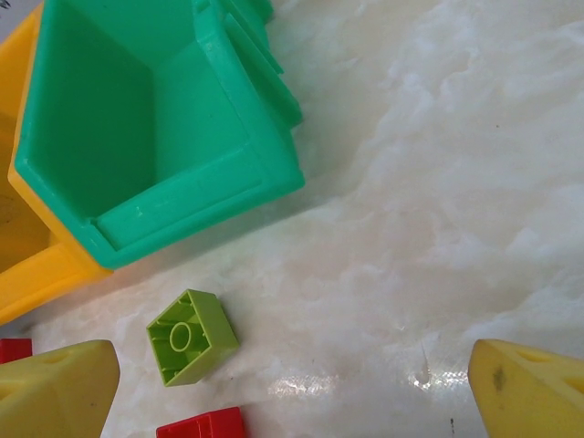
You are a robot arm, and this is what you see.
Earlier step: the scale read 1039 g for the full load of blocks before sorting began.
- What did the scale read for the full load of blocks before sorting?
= 1039 g
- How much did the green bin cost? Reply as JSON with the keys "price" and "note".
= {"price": null, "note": "The price can't be told from the photo."}
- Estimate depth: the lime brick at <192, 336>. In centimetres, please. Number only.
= 16.2
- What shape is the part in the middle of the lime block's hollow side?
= It is a round, hollow tube.
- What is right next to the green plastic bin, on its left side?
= A yellow-orange bin
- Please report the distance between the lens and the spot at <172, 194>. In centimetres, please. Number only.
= 16.4
